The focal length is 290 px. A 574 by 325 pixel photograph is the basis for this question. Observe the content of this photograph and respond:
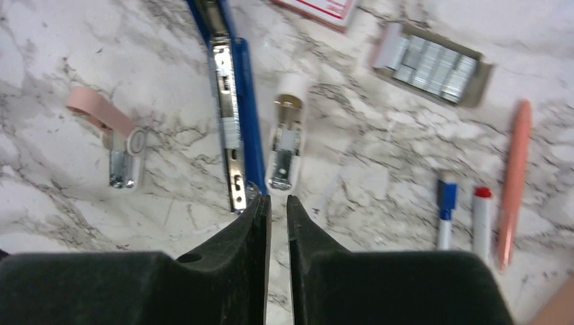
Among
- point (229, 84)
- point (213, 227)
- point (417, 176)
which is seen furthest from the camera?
point (213, 227)

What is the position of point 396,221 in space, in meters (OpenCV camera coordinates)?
(0.095, 0.050, 0.260)

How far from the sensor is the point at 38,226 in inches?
11.87

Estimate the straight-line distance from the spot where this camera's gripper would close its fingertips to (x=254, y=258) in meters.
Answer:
0.065

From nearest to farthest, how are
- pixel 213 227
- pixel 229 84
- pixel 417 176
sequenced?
pixel 229 84, pixel 417 176, pixel 213 227

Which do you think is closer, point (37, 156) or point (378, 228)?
point (378, 228)

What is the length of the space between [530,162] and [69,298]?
304 mm

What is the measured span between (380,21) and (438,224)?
0.584 ft

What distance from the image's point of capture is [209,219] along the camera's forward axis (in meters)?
0.279

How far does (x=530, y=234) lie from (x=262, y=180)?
23.5 cm

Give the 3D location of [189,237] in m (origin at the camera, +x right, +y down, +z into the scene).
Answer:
(-0.097, 0.071, 0.285)

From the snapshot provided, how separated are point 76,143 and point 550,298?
1.502 feet

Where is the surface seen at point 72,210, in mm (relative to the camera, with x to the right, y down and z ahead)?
(-219, 47, 294)

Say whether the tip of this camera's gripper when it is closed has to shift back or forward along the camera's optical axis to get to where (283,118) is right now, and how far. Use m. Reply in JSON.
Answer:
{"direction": "forward", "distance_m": 0.064}

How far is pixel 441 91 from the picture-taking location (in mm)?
230

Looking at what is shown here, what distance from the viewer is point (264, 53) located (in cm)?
24.5

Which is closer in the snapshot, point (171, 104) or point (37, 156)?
point (171, 104)

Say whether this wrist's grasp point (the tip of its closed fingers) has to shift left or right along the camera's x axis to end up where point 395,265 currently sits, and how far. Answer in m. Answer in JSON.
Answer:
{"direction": "right", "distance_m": 0.017}

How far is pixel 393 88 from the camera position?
0.239 m

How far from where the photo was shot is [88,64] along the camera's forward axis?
263mm

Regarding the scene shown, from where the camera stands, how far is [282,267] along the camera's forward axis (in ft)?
0.921

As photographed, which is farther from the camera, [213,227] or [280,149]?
[213,227]

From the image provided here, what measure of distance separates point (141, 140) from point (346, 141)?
0.181 meters

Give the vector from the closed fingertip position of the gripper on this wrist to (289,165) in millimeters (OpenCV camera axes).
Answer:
(6, -18, 96)

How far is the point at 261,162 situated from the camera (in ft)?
0.847

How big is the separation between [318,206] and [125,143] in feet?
0.575

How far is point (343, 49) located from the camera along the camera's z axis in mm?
238
